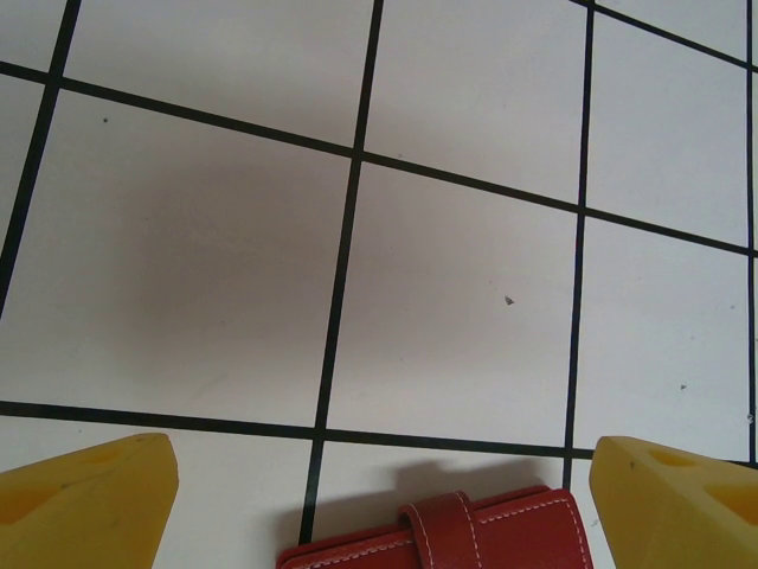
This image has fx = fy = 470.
The gripper's remaining advance to be level with the red card holder @ (474, 537) is 2.8 cm.
For alignment with the red card holder @ (474, 537), the direction of travel is right.
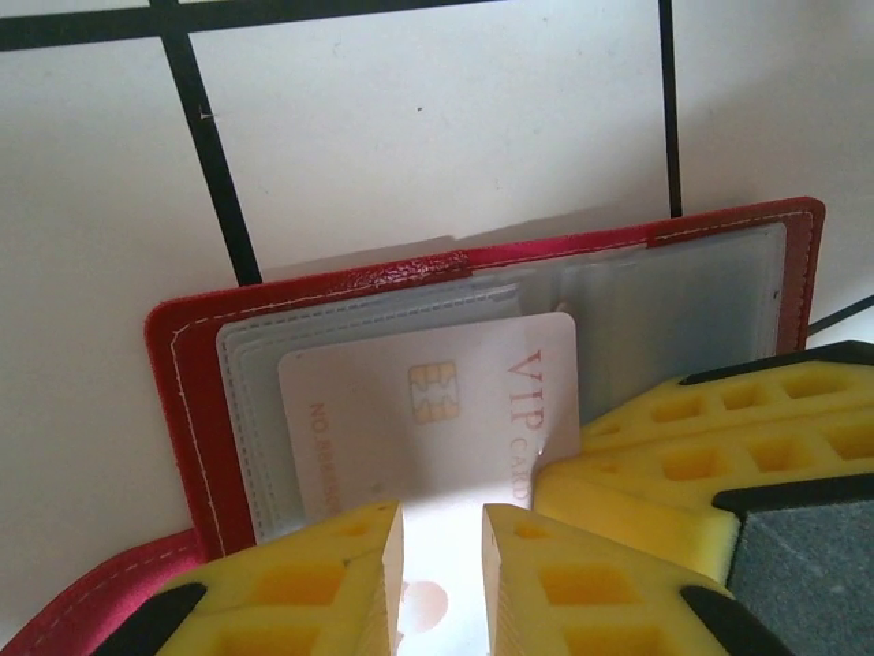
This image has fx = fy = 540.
The gripper's remaining advance to be level with the pale VIP chip card is 1.3 cm.
